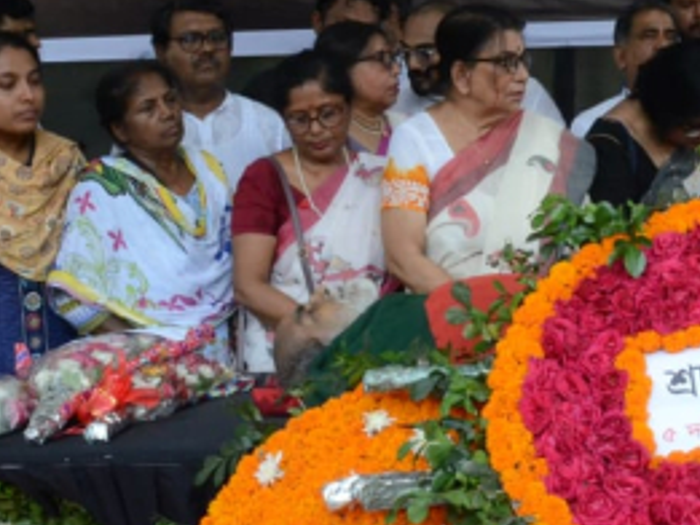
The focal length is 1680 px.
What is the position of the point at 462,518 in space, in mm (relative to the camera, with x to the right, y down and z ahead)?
(162, 363, 2414)

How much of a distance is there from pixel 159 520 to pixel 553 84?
9.94 ft

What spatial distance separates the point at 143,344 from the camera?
10.6 ft

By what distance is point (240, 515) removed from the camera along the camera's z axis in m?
2.65

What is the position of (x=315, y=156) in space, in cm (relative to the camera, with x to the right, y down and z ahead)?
(-7, -23, 365)

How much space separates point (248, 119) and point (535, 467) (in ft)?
7.83

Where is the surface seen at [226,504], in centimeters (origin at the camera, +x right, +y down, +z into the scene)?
(-19, 38, 268)

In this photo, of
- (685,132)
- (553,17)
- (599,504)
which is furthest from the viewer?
(553,17)

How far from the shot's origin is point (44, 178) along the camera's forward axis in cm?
367

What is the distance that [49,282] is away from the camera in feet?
11.6

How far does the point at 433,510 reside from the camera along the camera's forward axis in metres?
2.50

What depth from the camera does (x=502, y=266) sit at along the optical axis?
10.7 ft

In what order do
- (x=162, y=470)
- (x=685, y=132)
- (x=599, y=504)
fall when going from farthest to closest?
(x=685, y=132) > (x=162, y=470) > (x=599, y=504)

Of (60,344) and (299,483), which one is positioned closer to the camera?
(299,483)

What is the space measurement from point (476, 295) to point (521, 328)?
0.37 metres

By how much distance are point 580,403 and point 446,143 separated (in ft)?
3.89

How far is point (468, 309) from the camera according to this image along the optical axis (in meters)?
2.56

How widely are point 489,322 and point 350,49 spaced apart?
1441mm

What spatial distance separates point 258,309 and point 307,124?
0.40 m

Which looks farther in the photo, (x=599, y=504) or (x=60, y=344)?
(x=60, y=344)

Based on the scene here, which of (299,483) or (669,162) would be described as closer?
(299,483)

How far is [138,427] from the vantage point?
120 inches

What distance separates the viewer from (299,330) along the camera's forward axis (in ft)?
10.6
